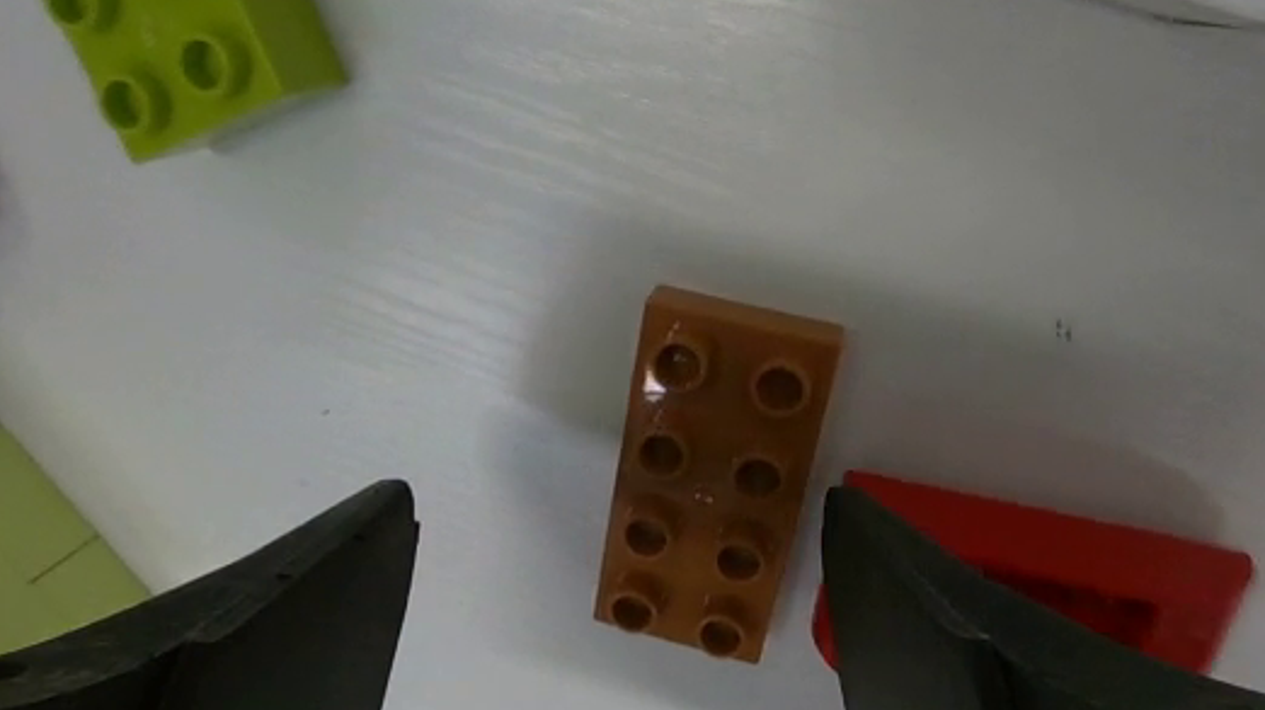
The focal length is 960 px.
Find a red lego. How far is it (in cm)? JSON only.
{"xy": [1159, 594], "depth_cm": 13.9}
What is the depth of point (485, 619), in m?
0.192
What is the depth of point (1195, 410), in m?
0.143
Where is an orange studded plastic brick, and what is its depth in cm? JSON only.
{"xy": [735, 379], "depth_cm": 14.9}
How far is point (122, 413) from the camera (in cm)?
19.3
